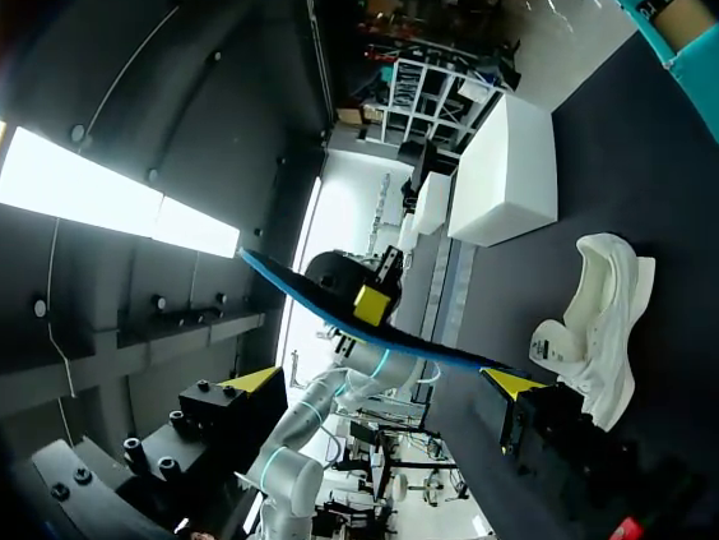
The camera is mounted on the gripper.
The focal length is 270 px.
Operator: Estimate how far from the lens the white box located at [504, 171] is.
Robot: 45.4 cm
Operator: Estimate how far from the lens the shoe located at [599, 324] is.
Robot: 19.8 cm
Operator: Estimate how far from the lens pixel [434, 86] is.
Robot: 336.0 cm
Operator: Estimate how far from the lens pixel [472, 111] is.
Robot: 337.8 cm
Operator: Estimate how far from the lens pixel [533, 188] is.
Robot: 44.2 cm
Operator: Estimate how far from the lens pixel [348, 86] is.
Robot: 304.0 cm
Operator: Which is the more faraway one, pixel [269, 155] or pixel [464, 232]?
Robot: pixel [269, 155]
